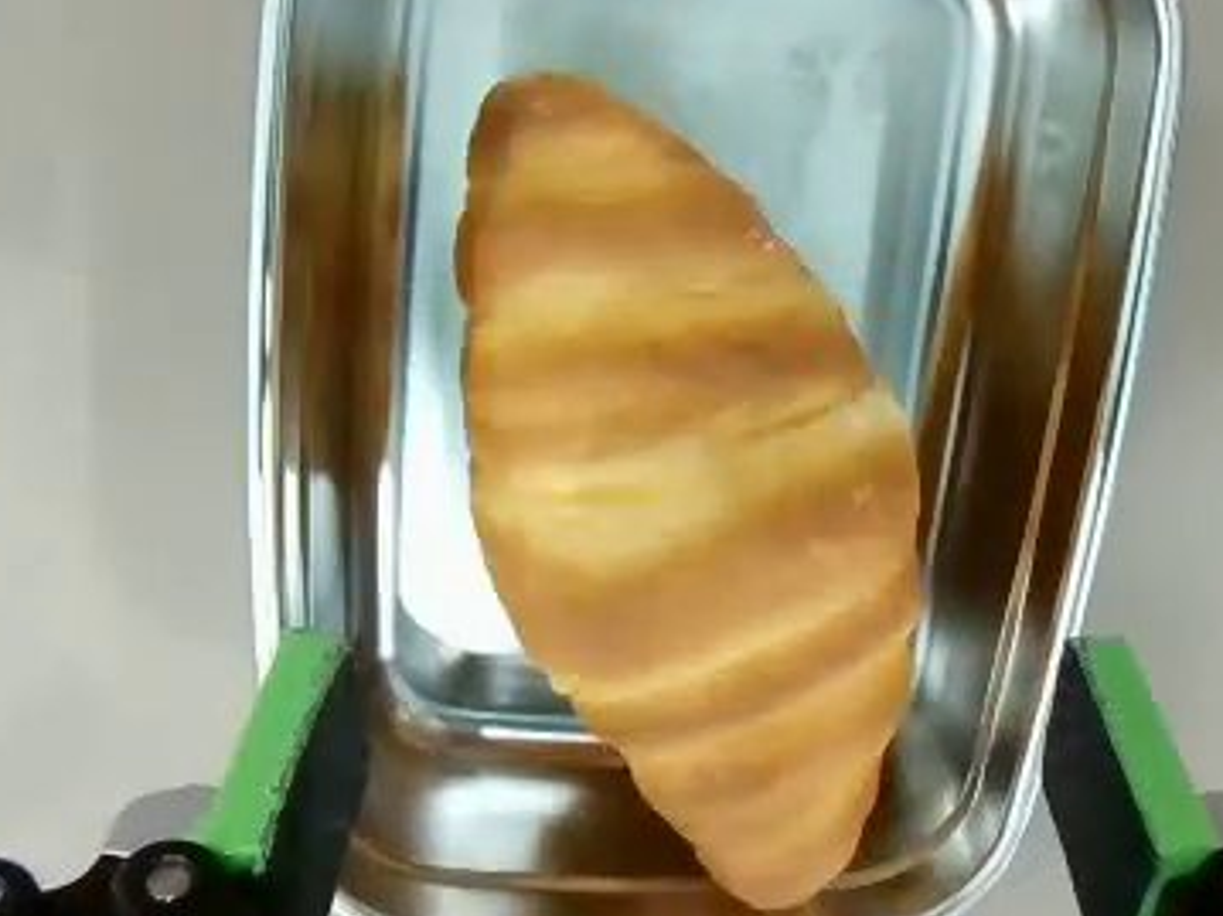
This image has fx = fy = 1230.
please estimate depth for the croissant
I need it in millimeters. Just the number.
175
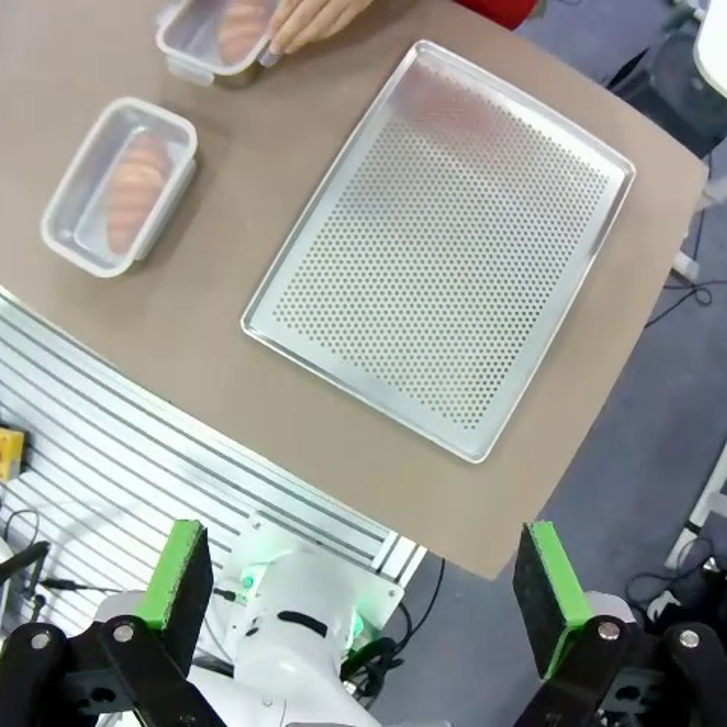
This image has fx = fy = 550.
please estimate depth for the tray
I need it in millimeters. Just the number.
587
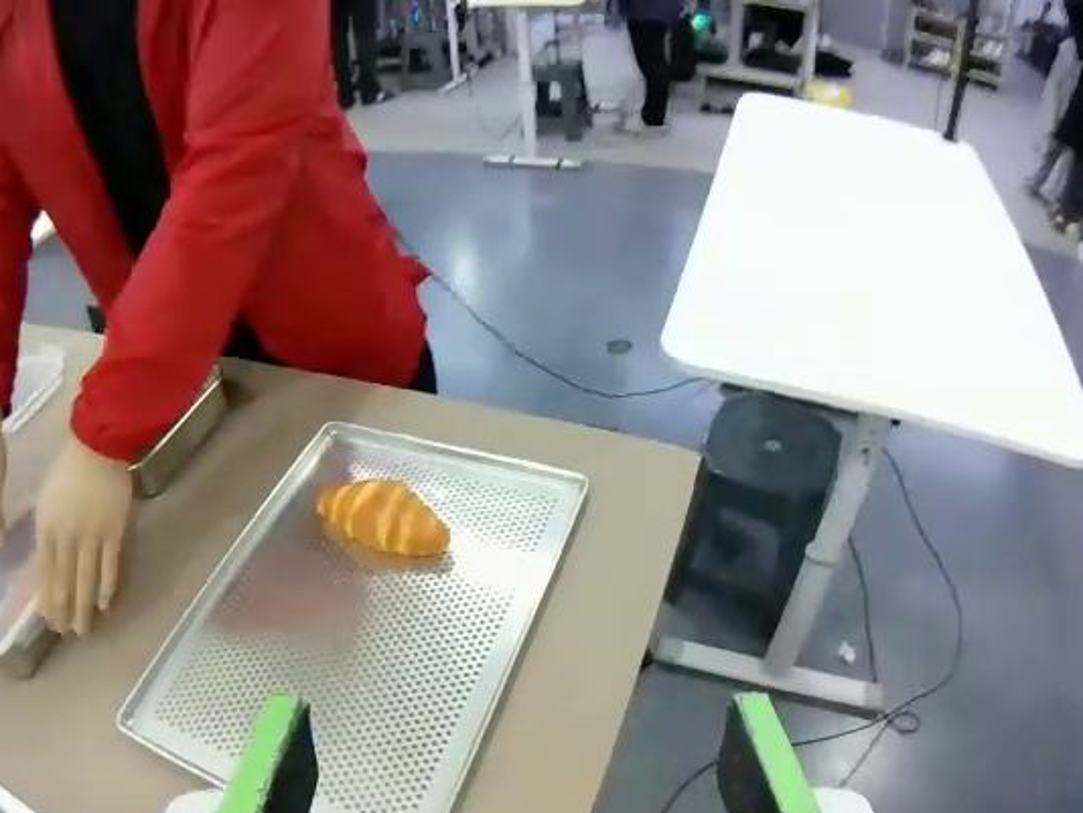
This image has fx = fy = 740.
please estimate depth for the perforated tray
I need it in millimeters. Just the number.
590
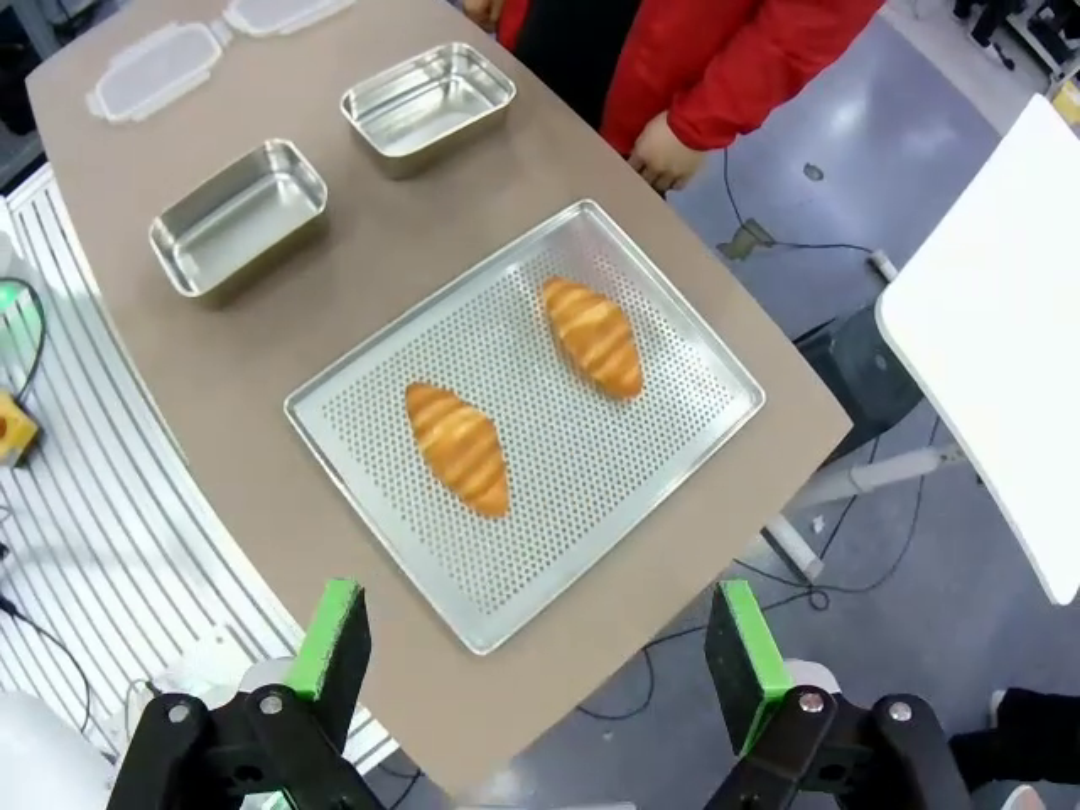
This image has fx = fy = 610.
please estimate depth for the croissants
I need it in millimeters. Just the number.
585
